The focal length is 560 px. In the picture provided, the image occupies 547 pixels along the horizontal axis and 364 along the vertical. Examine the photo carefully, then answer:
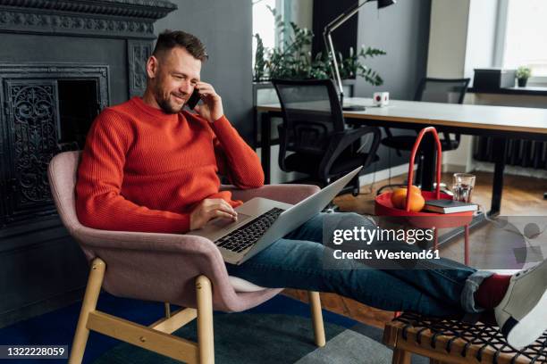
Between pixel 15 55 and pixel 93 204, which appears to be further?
pixel 15 55

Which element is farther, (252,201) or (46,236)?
(46,236)

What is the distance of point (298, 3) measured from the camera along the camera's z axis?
173 inches

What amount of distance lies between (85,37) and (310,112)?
140 cm

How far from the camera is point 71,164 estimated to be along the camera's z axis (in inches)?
63.6

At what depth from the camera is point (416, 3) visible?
491 centimetres

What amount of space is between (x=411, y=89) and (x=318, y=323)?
141 inches

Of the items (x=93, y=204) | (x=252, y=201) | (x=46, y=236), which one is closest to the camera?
(x=93, y=204)

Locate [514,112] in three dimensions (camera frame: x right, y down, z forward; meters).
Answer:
(1.44, -0.41, 3.34)

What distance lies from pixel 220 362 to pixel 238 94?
181 centimetres

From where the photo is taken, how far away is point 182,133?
1.82 metres

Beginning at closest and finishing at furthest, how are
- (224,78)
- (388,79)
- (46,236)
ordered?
1. (46,236)
2. (224,78)
3. (388,79)

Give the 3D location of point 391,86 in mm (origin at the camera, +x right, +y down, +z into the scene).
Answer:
(1003, -820, 4777)

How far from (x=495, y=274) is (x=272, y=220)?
0.68 m

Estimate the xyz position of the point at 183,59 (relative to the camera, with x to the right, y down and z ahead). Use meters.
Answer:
(-0.28, -0.38, 1.73)

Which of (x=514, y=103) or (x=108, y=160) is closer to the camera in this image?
(x=108, y=160)

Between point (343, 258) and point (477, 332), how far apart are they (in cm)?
35

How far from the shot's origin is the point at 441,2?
503 cm

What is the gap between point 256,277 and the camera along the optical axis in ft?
4.84

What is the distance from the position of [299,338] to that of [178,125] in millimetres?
872

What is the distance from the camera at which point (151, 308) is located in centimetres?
225

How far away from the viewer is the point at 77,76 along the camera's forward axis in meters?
2.17

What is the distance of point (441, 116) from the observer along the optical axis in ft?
10.3
